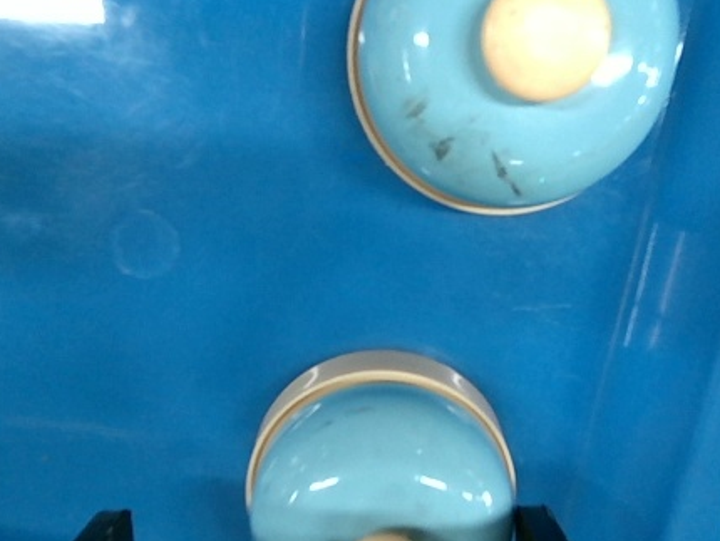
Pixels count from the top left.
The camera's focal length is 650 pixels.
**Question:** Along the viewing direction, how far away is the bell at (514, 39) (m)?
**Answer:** 0.099 meters

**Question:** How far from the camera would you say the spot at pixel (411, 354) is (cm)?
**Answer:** 15.6 centimeters

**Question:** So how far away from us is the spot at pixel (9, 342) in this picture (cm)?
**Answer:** 16.0 centimeters

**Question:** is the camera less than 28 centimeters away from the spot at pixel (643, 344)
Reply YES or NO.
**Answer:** YES

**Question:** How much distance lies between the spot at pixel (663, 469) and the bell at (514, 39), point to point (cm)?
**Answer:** 9.4 centimeters

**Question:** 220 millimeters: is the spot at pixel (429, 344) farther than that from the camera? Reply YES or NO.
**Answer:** NO

